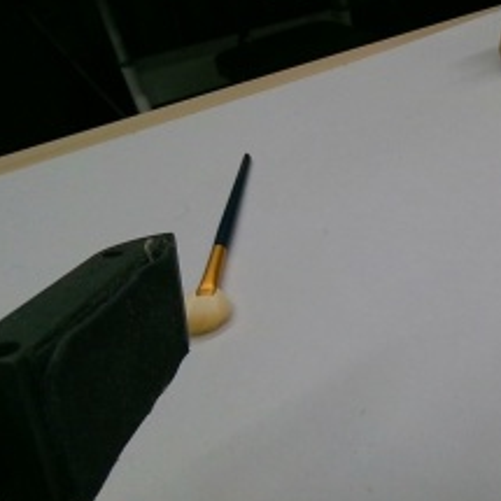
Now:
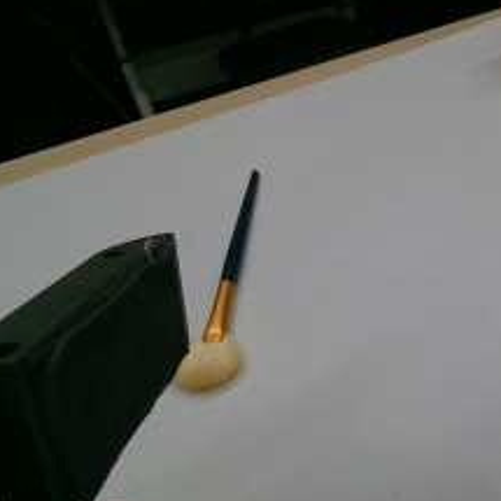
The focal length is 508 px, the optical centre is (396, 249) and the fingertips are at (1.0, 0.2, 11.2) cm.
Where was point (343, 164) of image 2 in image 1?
[330, 148]
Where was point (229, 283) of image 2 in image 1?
[222, 247]
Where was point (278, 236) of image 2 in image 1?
[267, 210]
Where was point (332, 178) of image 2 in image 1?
[318, 161]
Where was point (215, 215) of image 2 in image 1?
[209, 195]
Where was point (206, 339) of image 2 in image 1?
[199, 293]
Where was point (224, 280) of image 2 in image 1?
[217, 245]
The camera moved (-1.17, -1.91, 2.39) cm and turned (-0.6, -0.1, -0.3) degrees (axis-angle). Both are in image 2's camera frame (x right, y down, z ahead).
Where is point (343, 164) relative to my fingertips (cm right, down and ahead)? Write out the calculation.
Match in image 1: (330, 148)
Lens distortion: small
With the camera's turn undone = (330, 148) rotated by (0.6, 0.1, 0.3) degrees = (331, 142)
Shift in y = 142 - 164 = -22 px
Pixels from centre = 142 - 249 = -107 px
Depth = (focal length * move down - pixels from centre * move ahead) / shift = (508 * (-1.91) - (-107) * 2.39) / (-22) = (-970.28 - (-255.73)) / (-22) = -714.55 / (-22) = 32.5 cm
Right of the camera = (x - centre x) * depth / focal length = (343 - 396) * 32.5 / 508 = -3.4 cm
Down from the camera = (y - centre y) * depth / focal length = (164 - 249) * 32.5 / 508 = -5.4 cm
Offset = (right, down, depth) - fingertips = (-3.4, -5.4, 32.5) - (1.0, 0.2, 11.2) = (-4.4, -5.6, 21.3) cm
Would closing now pinch that exact spot? no
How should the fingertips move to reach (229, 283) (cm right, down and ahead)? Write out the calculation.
Match in image 1: (222, 247)
Lens distortion: small
With the camera's turn undone = (222, 247) rotated by (0.6, 0.1, 0.3) degrees = (223, 241)
Shift in y = 241 - 283 = -42 px
Pixels from centre = 241 - 249 = -8 px
Depth = (focal length * move down - pixels from centre * move ahead) / shift = (508 * (-1.91) - (-8) * 2.39) / (-42) = (-970.28 - (-19.12)) / (-42) = -951.16 / (-42) = 22.6 cm
Right of the camera = (x - centre x) * depth / focal length = (229 - 396) * 22.6 / 508 = -7.4 cm
Down from the camera = (y - centre y) * depth / focal length = (283 - 249) * 22.6 / 508 = 1.5 cm
Offset = (right, down, depth) - fingertips = (-7.4, 1.5, 22.6) - (1.0, 0.2, 11.2) = (-8.4, 1.3, 11.4) cm
Would closing now pinch that exact spot? no
